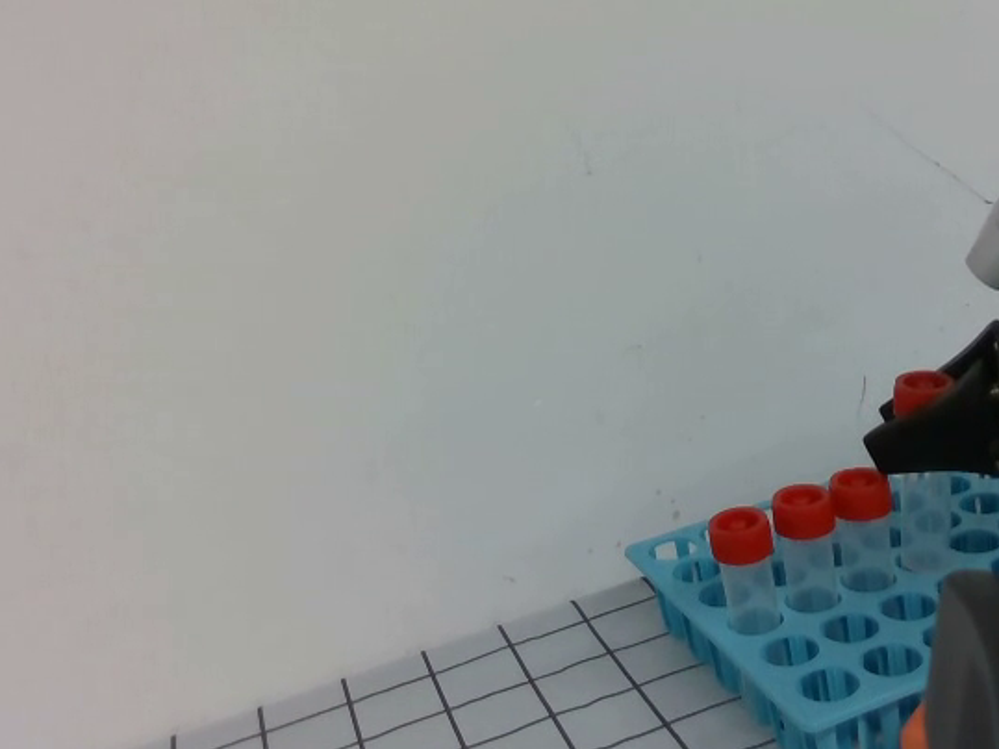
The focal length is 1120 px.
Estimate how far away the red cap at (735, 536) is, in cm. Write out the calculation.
Real span ≈ 2.8 cm
Opposite edges: (710, 539), (772, 532)
Span in the image = √((772 - 710)² + (539 - 532)²) = 62 px
Depth = focal length × real span / span in the image = 1120 × 2.8 / 62 = 50.6 cm
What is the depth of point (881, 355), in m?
0.711
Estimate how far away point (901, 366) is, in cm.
71.9
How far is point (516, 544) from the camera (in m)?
0.650
